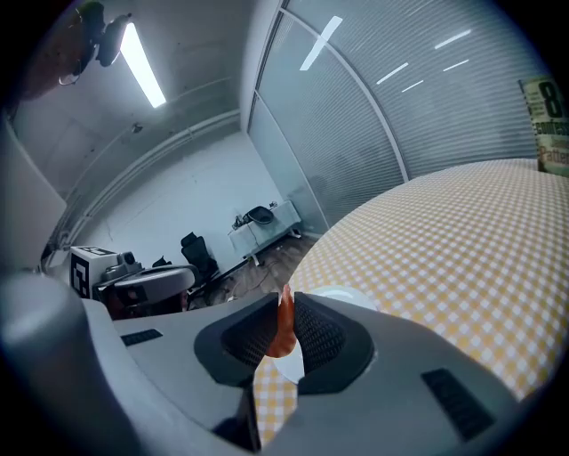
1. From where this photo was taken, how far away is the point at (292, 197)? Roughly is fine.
Approximately 2.2 meters
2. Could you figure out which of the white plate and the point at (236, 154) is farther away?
The point at (236, 154)
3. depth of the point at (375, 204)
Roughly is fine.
Approximately 0.5 meters
